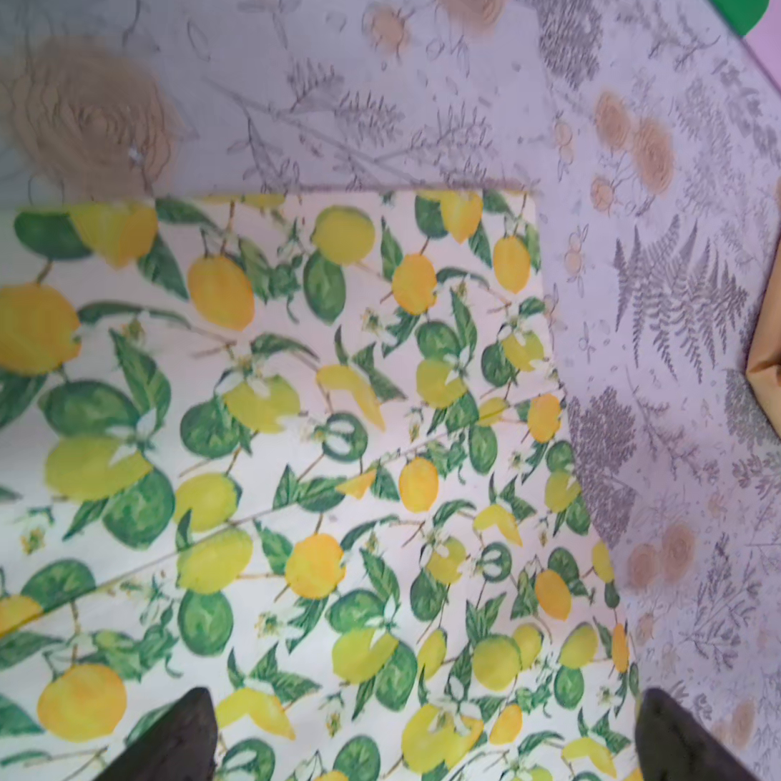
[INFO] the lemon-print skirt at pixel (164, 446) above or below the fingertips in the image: above
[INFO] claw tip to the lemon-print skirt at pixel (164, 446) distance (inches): 4.5
